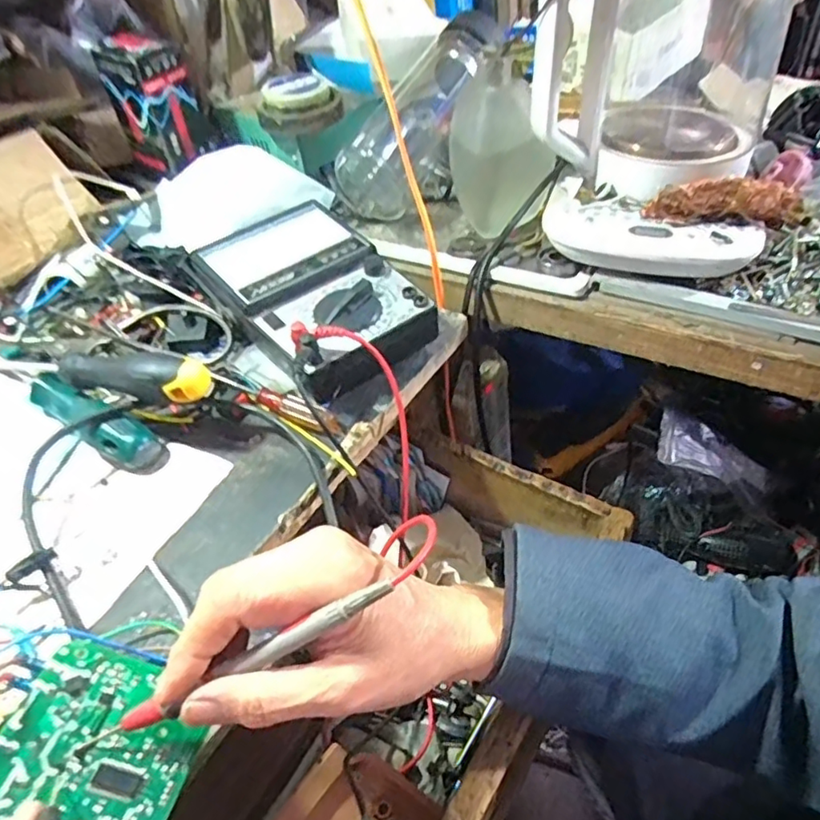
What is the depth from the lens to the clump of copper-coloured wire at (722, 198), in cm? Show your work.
Edges: (644, 205), (804, 211)
Actual size across the view: about 12.3 cm
Size in pixels = sqrt((804 - 644)^2 + (211 - 205)^2) = 160 px
Focal length: about 600 px
Distance from the camera = focal length * actual size / size in pixels = 600 * 12.3 / 160 = 46.1 cm
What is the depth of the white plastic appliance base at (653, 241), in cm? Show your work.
Edges: (544, 210), (757, 257)
Actual size across the view: about 16.9 cm
Size in pixels = sqrt((757 - 544)^2 + (257 - 210)^2) = 218 px
Distance from the camera = focal length * actual size / size in pixels = 600 * 16.9 / 218 = 46.5 cm
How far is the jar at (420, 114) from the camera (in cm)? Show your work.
Edges: (503, 32), (352, 215)
Actual size across the view: about 22.3 cm
Size in pixels = sqrt((503 - 352)^2 + (215 - 32)^2) = 237 px
Distance from the camera = focal length * actual size / size in pixels = 600 * 22.3 / 237 = 56.5 cm
